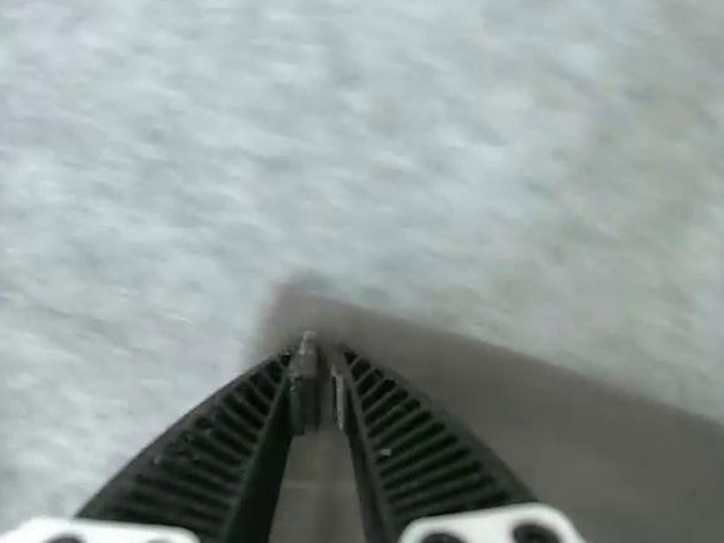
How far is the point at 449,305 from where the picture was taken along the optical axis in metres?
0.14

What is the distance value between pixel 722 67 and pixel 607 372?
0.248 ft

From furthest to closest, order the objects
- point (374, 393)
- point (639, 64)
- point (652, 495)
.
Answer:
1. point (652, 495)
2. point (639, 64)
3. point (374, 393)

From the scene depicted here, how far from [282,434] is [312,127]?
6.6 cm

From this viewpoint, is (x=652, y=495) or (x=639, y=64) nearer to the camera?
(x=639, y=64)

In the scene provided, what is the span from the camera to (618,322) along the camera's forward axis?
14.4 cm

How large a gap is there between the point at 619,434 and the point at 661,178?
6.4 cm

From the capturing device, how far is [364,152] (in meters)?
0.13

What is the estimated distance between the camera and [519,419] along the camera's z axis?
14.7cm

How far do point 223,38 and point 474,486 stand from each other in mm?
101

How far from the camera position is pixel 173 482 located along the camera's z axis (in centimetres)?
8.6

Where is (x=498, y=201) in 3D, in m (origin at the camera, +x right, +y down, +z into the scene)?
(0.032, -0.016, 0.136)

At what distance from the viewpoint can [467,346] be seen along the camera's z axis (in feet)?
0.47

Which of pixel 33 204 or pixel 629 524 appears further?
pixel 629 524

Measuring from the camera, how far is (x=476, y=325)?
5.57 inches

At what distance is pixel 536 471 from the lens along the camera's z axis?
0.495 ft

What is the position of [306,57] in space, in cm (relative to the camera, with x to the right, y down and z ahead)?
(-1.2, -4.7, 12.6)

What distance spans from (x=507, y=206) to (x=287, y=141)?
5.3cm

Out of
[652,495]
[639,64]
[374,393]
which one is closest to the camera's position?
[374,393]

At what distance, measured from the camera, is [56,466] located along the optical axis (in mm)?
140

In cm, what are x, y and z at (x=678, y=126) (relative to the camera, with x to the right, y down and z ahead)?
(7.3, -3.4, 13.6)

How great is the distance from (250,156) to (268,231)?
0.057 feet

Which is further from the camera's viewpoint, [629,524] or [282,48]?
[629,524]
